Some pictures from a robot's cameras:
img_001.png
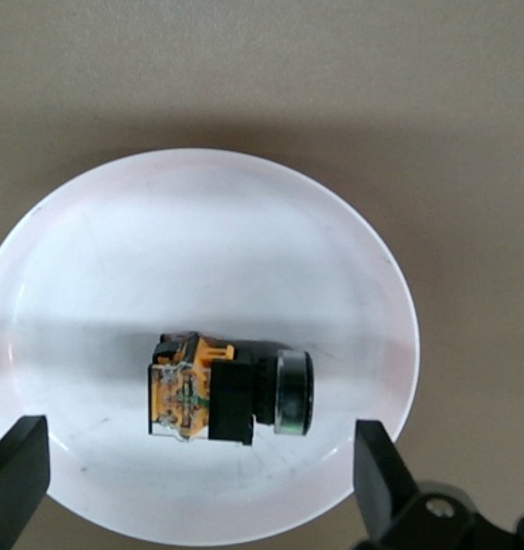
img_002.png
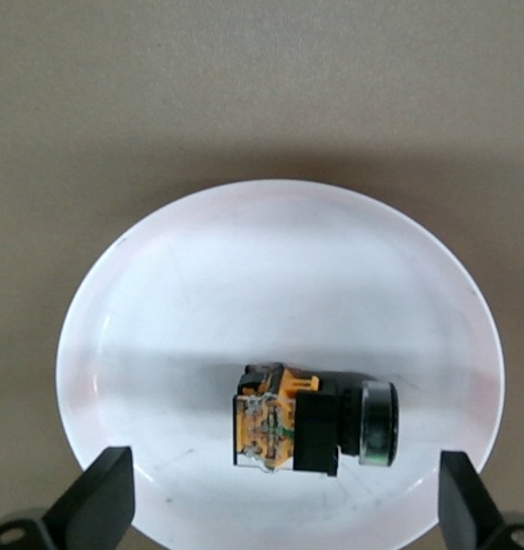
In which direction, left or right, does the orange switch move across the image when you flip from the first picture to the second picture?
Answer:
right
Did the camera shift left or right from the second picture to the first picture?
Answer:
right
